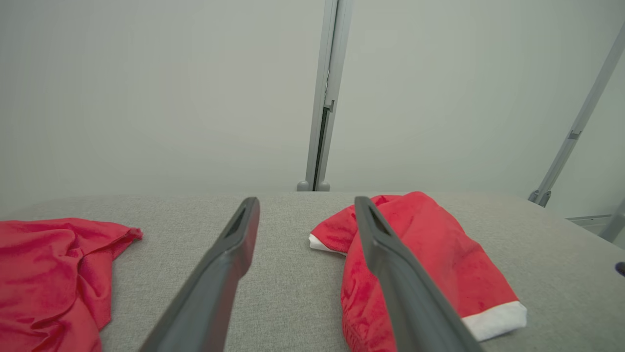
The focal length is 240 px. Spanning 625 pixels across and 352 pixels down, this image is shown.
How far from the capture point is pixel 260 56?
0.612 m

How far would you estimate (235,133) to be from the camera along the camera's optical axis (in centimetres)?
68.4

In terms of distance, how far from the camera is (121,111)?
0.596 m

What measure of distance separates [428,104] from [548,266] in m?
0.564

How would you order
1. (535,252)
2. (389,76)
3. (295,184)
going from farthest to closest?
1. (295,184)
2. (389,76)
3. (535,252)

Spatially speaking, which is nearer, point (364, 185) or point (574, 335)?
point (574, 335)

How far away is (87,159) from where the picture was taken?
2.057ft

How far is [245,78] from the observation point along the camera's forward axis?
2.060 feet

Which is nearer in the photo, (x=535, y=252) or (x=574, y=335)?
(x=574, y=335)

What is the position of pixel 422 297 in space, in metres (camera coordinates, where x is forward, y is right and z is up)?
(0.063, 0.029, -0.030)

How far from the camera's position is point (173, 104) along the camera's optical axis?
0.617 m

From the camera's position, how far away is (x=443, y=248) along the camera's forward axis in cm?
21.8

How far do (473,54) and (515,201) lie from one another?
461 millimetres

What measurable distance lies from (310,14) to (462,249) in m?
0.625

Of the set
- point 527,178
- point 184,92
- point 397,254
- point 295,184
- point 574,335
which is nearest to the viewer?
point 397,254

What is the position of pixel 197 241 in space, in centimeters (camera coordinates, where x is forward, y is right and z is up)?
(29.6, -14.5, -6.9)

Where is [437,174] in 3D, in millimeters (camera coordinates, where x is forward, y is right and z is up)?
(893, 465, 41)

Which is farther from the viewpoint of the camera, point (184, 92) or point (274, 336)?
point (184, 92)

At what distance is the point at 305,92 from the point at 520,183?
0.992 meters

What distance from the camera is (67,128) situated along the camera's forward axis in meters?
0.583

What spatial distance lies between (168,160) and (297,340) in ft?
2.149

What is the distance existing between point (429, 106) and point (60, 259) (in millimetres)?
884

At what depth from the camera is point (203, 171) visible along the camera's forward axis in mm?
714
